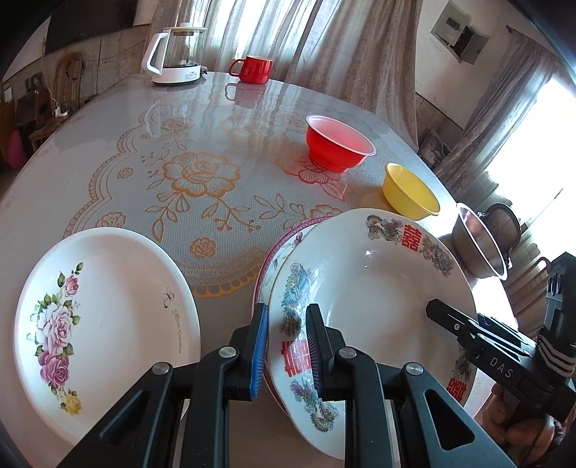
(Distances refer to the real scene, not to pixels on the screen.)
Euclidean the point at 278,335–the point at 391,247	12.6 cm
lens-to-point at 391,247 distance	17.8 cm
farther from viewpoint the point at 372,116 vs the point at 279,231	the point at 372,116
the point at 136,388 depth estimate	5.1 cm
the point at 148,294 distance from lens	13.1 cm
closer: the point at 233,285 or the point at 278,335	the point at 278,335
